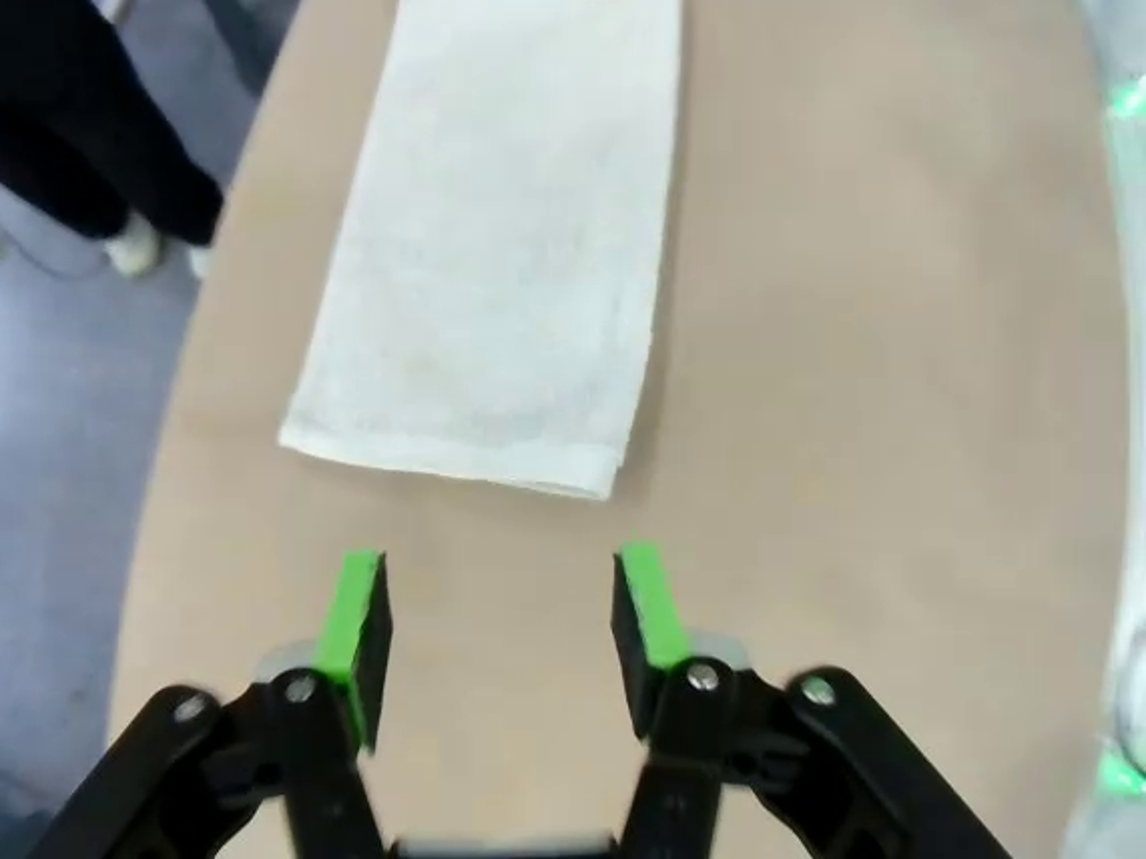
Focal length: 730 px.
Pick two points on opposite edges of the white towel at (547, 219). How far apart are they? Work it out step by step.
Actual span ≈ 18.7 cm
Endpoints: (353, 183), (661, 241)
Span in pixels = √((661 - 353)² + (241 - 183)²) = 313 px
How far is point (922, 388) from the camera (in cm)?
35.9
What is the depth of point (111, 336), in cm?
143.7
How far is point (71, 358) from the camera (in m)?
1.443
